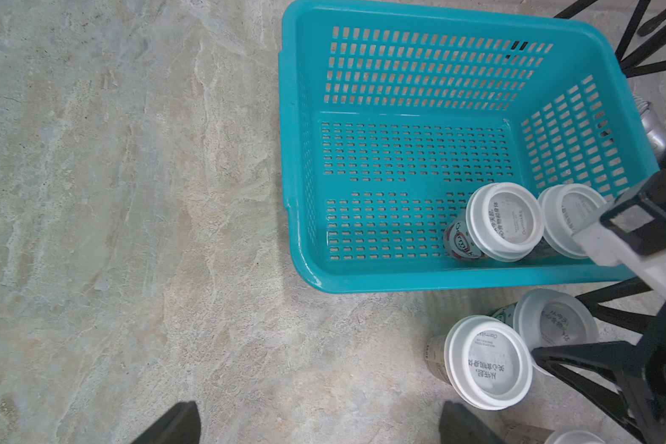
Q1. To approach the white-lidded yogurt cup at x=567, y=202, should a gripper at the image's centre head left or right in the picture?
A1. right

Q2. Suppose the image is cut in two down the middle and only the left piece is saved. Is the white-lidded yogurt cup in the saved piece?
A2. no

